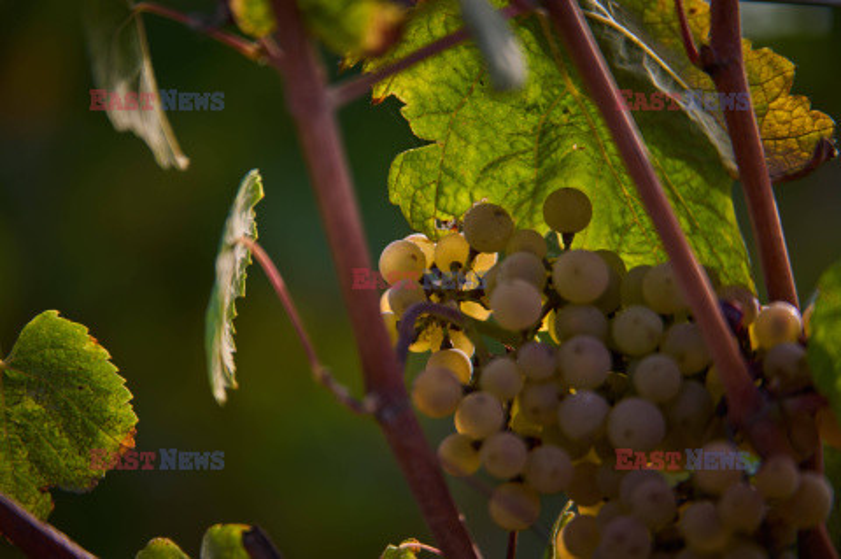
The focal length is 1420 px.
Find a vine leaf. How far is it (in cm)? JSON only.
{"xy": [230, 286], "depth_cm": 37.6}
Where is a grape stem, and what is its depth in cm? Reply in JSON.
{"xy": [303, 335], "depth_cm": 35.2}
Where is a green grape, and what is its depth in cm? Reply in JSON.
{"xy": [636, 424], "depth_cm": 36.1}
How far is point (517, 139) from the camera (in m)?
0.46
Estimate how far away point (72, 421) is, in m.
0.47
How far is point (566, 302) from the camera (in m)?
0.40
